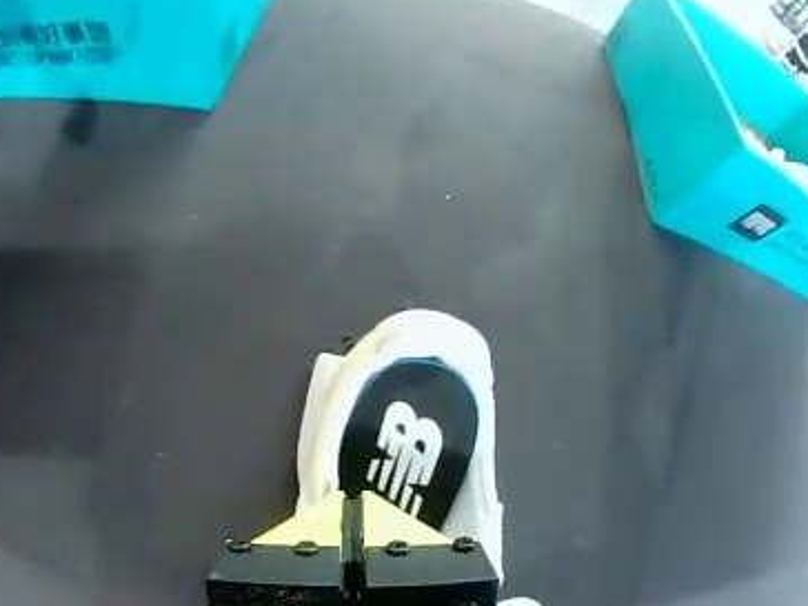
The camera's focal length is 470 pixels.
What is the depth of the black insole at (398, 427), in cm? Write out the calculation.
True size ≈ 5.7 cm
Opposite edges: (353, 408), (469, 459)
Size in pixels = √((469 - 353)² + (459 - 408)²) = 127 px
Distance from the camera = focal length × true size / size in pixels = 470 × 5.7 / 127 = 21.1 cm
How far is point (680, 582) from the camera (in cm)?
27.6
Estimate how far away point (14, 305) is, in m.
0.27
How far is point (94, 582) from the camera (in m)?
0.23
